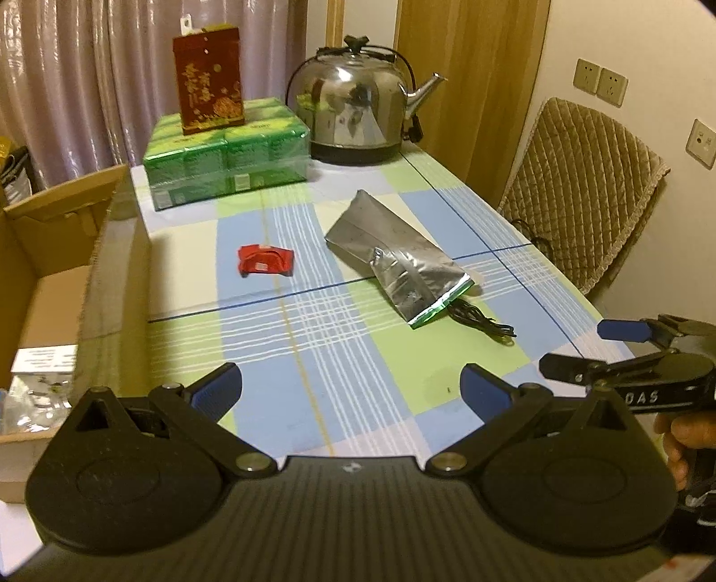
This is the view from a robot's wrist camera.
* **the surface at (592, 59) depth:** 56.5 cm
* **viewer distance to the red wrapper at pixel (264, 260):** 37.8 cm
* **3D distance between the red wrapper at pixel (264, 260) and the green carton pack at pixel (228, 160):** 19.8 cm
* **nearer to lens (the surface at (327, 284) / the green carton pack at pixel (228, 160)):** the surface at (327, 284)
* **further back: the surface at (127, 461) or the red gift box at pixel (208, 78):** the red gift box at pixel (208, 78)
